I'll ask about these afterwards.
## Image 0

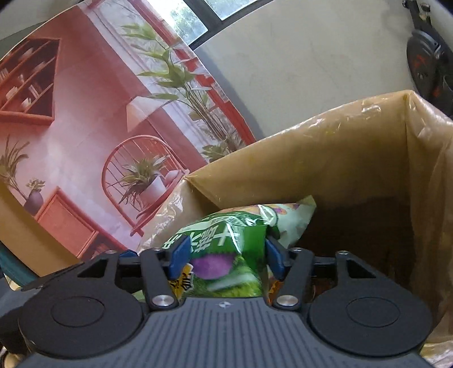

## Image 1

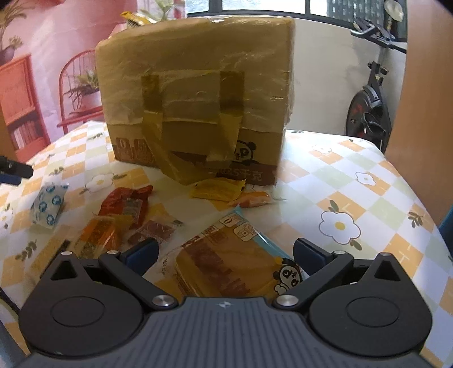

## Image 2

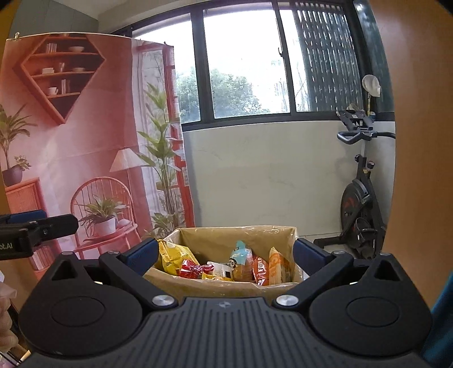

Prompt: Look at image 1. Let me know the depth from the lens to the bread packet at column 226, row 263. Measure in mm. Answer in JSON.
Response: {"value_mm": 146}

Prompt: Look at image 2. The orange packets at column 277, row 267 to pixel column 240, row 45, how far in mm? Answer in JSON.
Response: {"value_mm": 1846}

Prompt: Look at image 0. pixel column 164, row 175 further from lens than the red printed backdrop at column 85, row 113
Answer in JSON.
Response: {"value": true}

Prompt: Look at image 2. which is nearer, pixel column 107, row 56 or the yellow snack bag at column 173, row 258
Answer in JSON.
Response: {"value": "yellow snack bag at column 173, row 258"}

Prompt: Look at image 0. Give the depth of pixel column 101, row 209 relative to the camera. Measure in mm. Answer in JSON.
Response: {"value_mm": 871}

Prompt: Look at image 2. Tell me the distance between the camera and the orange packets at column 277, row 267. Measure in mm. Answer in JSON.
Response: {"value_mm": 377}

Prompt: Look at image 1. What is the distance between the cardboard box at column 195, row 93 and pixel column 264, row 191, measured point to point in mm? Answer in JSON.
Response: {"value_mm": 147}

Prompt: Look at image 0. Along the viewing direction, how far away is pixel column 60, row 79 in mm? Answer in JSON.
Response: {"value_mm": 676}

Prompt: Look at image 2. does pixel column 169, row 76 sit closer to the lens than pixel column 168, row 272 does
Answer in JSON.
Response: {"value": false}

